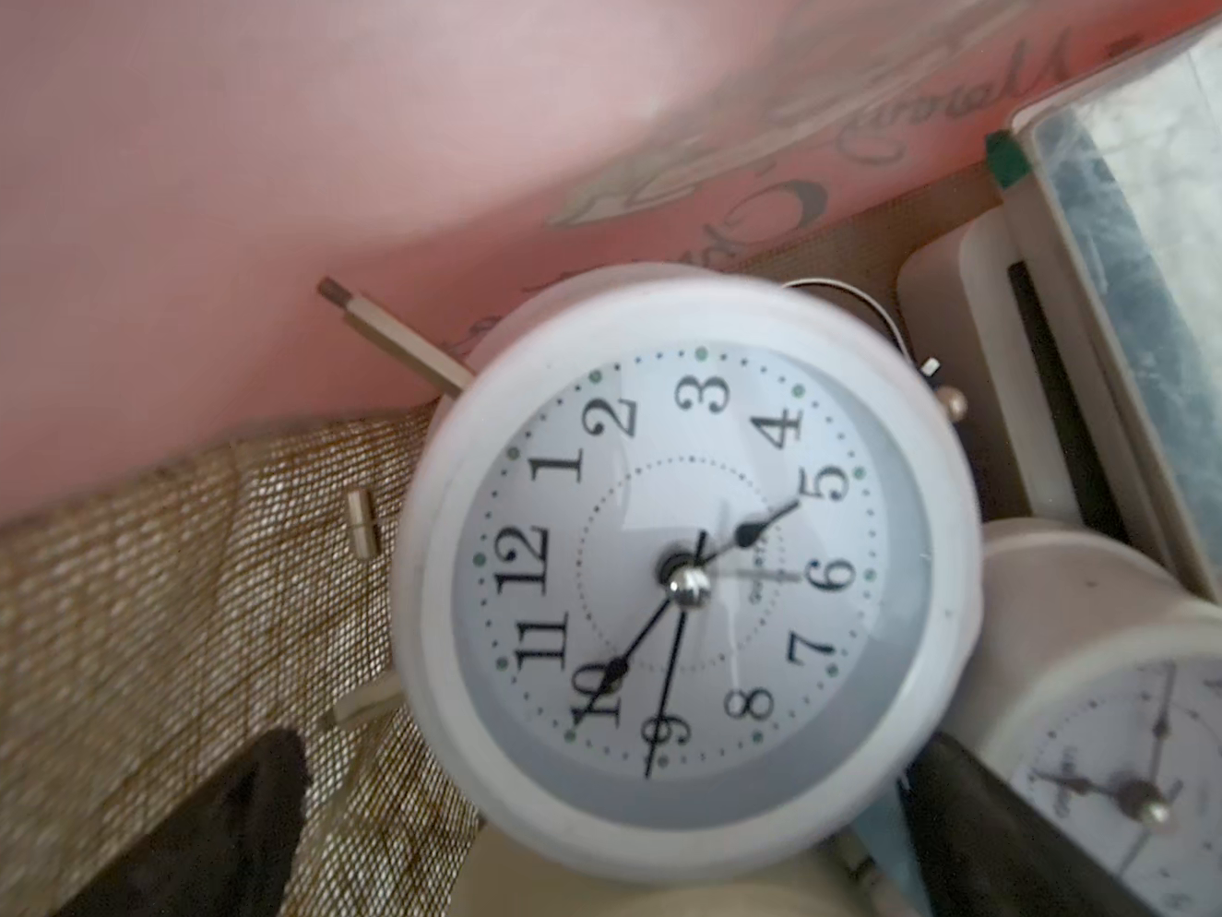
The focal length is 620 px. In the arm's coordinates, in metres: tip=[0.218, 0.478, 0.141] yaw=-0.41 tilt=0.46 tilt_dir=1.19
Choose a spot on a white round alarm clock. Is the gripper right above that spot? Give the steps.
White round alarm clock: pixel (691, 598)
Going straight down, the gripper lands at: (604, 773)
Error right in the picture ≈ 0.012 m
Error up in the picture ≈ 0.027 m
Picture right, in the arm's axes = (cos(yaw), sin(yaw)) = (cos(-0.41), sin(-0.41)) = (0.917, -0.399)
Picture up, in the arm's axes = (-sin(yaw), cos(yaw)) = (0.399, 0.917)
Move = error right × picture right + error up × picture up = 0.012 × (0.917, -0.399) + 0.027 × (0.399, 0.917) = (0.022, 0.020) m
Goal = tip + move = (0.218, 0.478) + (0.022, 0.020) = (0.240, 0.498) m
Length of the move = √(0.022² + 0.020²) = 0.030 m
Lined up (within 0.02 m)? 0.030 ≥ 0.02, so no
